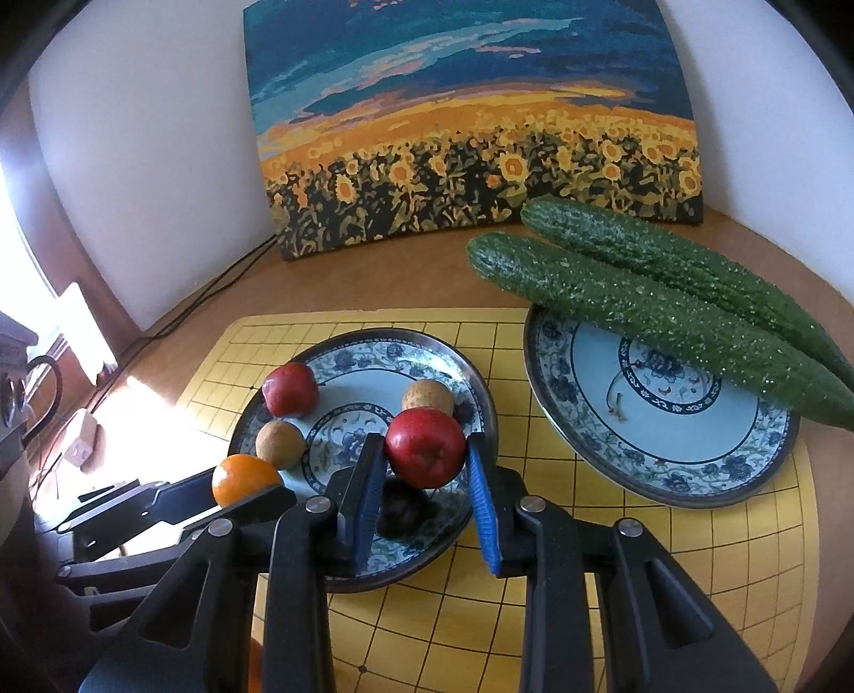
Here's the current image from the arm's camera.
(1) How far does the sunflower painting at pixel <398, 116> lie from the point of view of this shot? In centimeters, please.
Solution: 26.0cm from the camera.
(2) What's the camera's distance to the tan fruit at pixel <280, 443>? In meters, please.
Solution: The depth is 0.146m.
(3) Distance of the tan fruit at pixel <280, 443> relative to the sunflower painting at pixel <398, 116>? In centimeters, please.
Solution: approx 30.6cm
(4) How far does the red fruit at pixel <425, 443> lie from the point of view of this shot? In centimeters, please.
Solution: That's 10.7cm.
